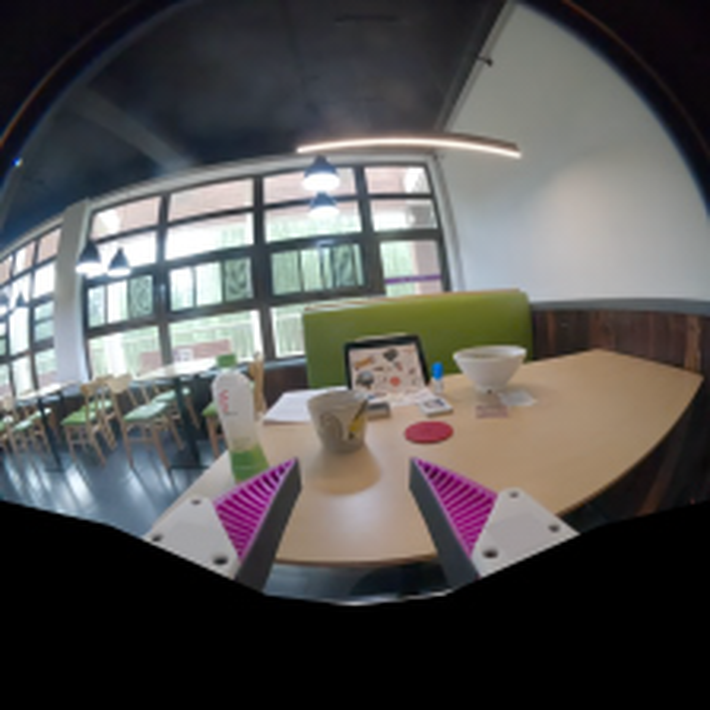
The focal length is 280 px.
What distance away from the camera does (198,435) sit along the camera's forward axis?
2636 millimetres

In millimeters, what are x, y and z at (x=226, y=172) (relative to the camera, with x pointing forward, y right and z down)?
(2719, -1668, -2346)

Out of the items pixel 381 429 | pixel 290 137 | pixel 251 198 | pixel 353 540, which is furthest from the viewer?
pixel 251 198

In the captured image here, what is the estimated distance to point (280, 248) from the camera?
10.253 ft

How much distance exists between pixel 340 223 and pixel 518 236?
85.17 inches

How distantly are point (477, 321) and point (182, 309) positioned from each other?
10.608ft

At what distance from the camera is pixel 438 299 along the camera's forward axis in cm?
142.6

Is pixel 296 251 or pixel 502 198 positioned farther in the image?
pixel 296 251

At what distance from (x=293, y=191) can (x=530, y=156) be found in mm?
2833

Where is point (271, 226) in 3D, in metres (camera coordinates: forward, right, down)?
(3.098, -1.054, -1.589)

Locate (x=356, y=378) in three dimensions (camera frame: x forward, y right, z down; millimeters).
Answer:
(840, 3, 75)

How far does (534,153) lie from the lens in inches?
46.87

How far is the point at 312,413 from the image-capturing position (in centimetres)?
45.6

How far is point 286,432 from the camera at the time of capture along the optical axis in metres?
0.567

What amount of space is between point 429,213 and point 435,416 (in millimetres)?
3481

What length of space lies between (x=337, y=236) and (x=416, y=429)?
10.277 ft

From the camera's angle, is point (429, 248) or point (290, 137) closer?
point (290, 137)

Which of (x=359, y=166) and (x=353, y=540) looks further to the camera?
(x=359, y=166)

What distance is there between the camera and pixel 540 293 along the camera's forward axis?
1.659 m

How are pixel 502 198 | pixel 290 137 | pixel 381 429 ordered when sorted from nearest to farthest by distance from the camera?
1. pixel 381 429
2. pixel 502 198
3. pixel 290 137

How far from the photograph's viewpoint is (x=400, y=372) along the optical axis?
2.742 ft

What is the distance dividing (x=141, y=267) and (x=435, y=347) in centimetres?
355.8

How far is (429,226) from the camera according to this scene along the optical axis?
3314mm
